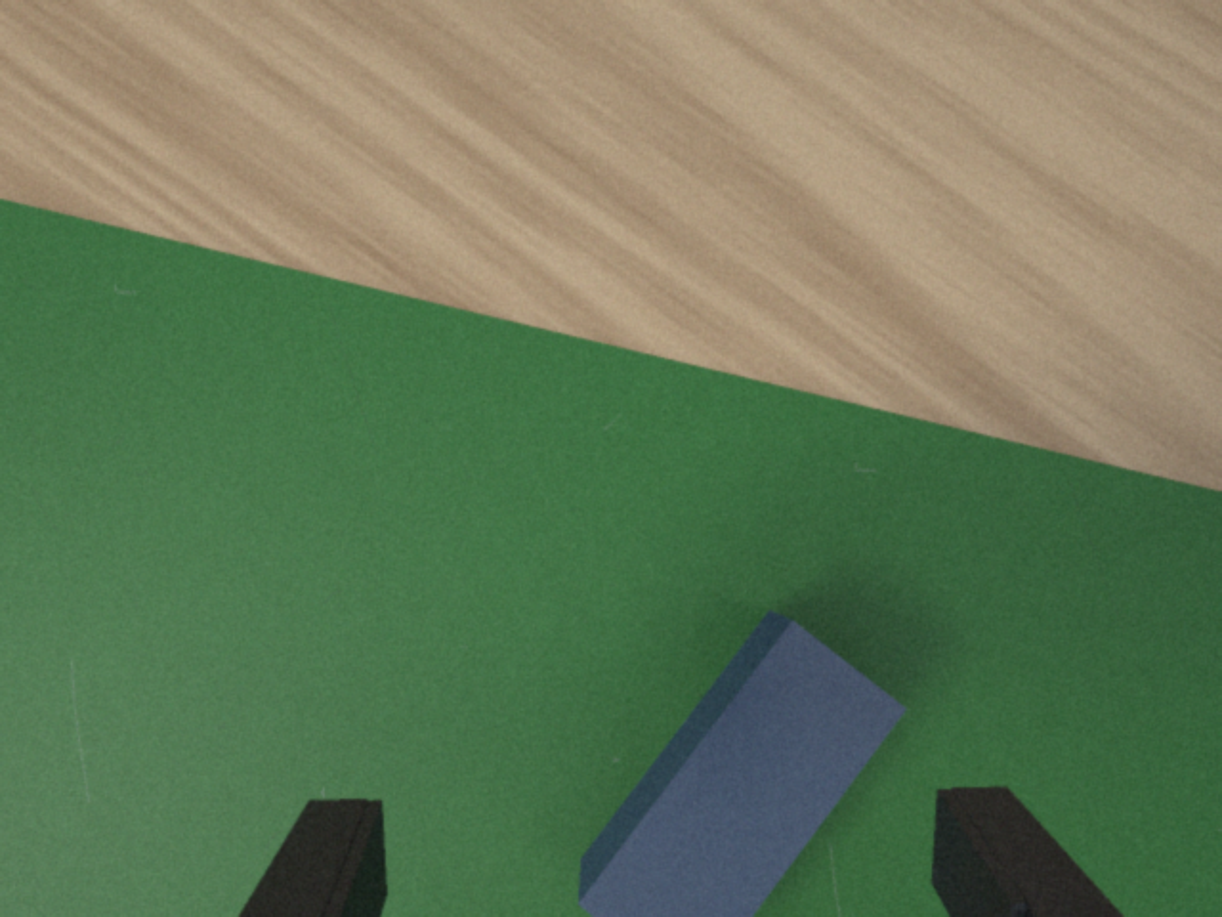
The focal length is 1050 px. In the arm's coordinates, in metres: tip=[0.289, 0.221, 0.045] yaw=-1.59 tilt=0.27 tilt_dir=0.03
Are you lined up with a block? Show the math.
Block: pixel (739, 782)
Spot straight below the gripper: (638, 722)
Gap right in the image: about 0.020 m
Gap up in the image: about -0.007 m
Image right, in the arm's axes = (cos(yaw), sin(yaw)) = (cos(-1.59), sin(-1.59)) = (-0.019, -1.000)
Image up, in the arm's axes = (-sin(yaw), cos(yaw)) = (1.000, -0.019)
Move = gap right * image right + gap up * image up = 0.020 * (-0.019, -1.000) + (-0.007) * (1.000, -0.019) = (-0.007, -0.020) m
Target = tip + move = (0.289, 0.221) + (-0.007, -0.020) = (0.282, 0.201) m
Distance to move = sqrt((-0.007)^2 + (-0.020)^2) = 0.021 m
Lined up (within 0.02 m)? 0.021 >= 0.02, so no
